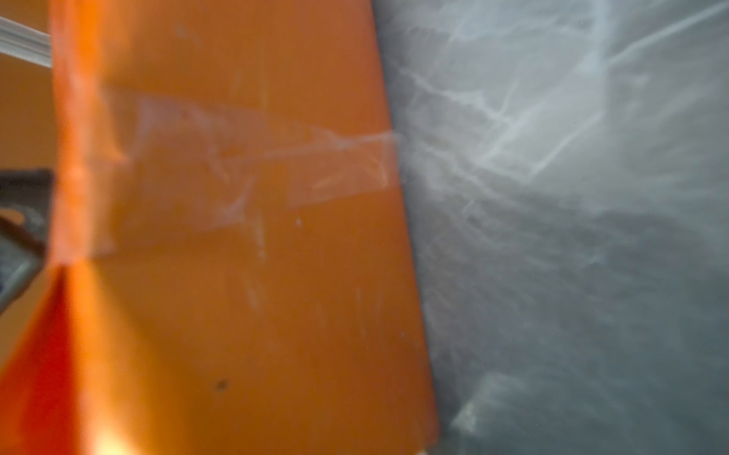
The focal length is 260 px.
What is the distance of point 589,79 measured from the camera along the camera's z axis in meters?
0.061

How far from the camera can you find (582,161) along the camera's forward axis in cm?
6.1

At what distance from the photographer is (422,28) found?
8.9cm

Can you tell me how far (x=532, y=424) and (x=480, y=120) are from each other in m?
0.078

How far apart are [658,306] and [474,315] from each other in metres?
0.037

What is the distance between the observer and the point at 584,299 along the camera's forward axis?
6.0 centimetres

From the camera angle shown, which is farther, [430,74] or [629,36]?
[430,74]

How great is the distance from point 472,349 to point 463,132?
6.1cm

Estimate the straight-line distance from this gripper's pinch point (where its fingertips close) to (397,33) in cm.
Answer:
11.8

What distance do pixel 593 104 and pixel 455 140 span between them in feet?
0.105

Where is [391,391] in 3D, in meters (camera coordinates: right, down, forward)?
(0.010, 0.045, 0.072)

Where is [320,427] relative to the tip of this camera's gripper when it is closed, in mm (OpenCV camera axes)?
(-9, -5, -34)

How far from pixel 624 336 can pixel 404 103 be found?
8.4 centimetres

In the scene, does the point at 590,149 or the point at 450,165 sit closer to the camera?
the point at 590,149

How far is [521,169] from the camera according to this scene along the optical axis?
0.227 feet

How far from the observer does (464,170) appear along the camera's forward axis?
0.078 m

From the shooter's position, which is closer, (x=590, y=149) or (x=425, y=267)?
(x=590, y=149)

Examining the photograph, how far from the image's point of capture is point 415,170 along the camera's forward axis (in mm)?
89

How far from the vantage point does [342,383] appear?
0.068m

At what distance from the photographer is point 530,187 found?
0.068 metres

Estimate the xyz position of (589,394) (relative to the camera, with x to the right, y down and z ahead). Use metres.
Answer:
(0.054, 0.037, 0.059)

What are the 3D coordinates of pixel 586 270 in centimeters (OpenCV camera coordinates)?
(5.4, 1.1, 6.0)

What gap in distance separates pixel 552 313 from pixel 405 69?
0.085 meters
